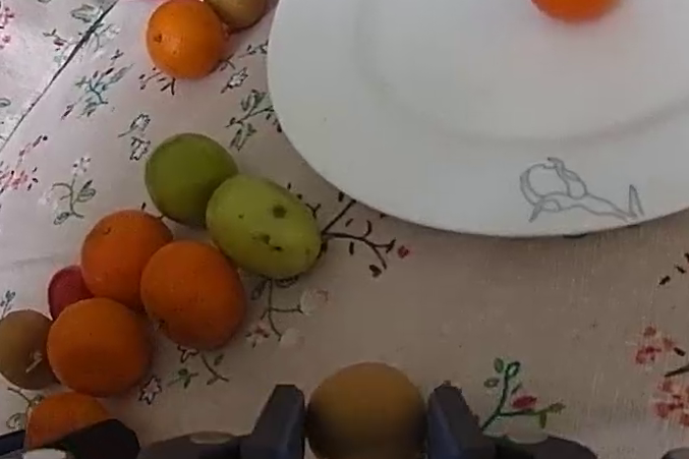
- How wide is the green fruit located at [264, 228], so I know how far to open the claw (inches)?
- 1 in
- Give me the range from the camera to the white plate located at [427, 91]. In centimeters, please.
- 23 cm
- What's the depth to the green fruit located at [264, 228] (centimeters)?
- 21 cm
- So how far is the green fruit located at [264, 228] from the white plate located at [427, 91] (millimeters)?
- 67 mm
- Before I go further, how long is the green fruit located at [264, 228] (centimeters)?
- 4 cm
